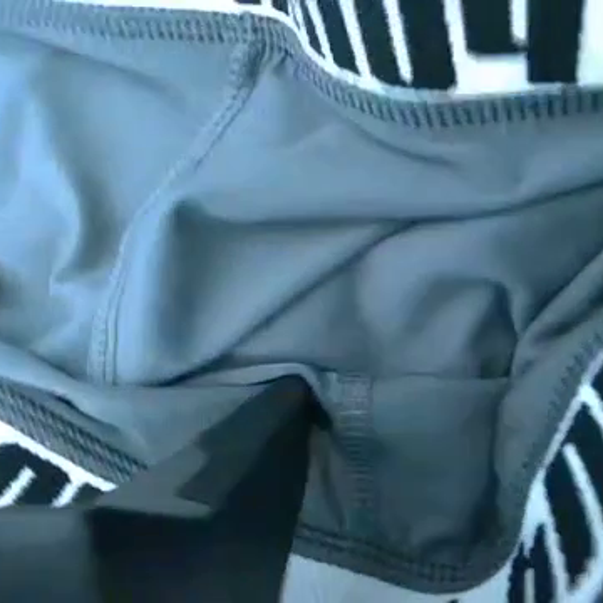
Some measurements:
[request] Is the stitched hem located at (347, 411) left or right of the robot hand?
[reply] left
